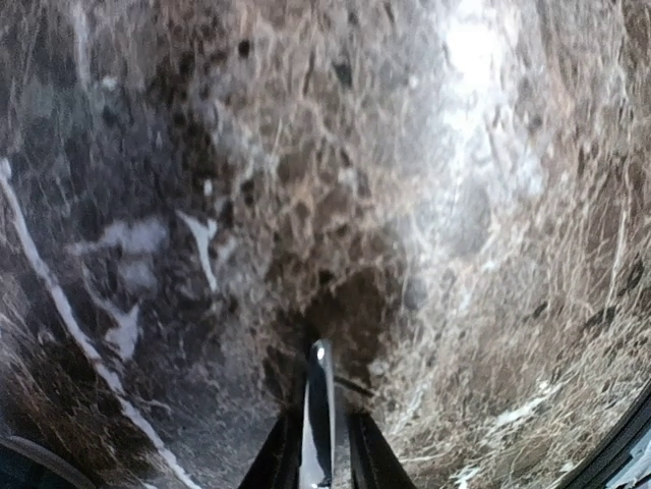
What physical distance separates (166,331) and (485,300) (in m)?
0.076

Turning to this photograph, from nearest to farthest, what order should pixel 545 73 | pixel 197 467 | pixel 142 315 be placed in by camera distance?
pixel 545 73
pixel 142 315
pixel 197 467

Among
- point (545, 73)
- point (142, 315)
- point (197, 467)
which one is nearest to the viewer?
point (545, 73)

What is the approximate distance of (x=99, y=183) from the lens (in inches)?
2.39

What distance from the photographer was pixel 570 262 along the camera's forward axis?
70mm

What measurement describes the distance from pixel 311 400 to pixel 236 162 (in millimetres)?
63

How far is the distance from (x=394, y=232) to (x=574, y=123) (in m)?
0.046

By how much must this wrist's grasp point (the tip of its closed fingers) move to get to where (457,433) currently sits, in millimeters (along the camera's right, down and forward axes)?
(44, 8, 5)

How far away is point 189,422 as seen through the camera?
9.2cm

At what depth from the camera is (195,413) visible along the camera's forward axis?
0.090m

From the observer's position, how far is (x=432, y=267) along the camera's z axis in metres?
0.070

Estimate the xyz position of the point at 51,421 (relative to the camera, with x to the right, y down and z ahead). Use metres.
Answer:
(-0.106, 0.070, 0.099)

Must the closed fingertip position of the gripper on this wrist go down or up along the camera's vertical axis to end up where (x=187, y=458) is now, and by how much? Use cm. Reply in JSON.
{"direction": "down", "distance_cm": 2.2}

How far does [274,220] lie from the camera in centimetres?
6.5

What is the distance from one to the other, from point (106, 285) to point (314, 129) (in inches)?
2.29

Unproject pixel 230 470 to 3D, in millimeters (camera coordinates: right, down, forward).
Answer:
(-31, 81, 105)

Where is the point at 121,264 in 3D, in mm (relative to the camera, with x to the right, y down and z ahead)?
(-43, 4, 69)

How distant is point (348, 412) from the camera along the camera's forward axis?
0.293 feet

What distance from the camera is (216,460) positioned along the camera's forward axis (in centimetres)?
10.3

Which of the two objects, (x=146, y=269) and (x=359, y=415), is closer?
(x=146, y=269)

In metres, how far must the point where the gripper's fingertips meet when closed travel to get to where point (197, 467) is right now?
0.055

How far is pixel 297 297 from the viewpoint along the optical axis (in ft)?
0.238

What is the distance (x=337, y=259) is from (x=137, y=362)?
0.198 feet

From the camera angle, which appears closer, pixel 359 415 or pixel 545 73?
pixel 545 73

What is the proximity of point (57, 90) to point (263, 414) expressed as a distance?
0.095m

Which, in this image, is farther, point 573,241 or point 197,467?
point 197,467

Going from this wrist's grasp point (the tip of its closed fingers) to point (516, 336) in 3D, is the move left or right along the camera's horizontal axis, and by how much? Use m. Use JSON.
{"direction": "right", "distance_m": 0.050}
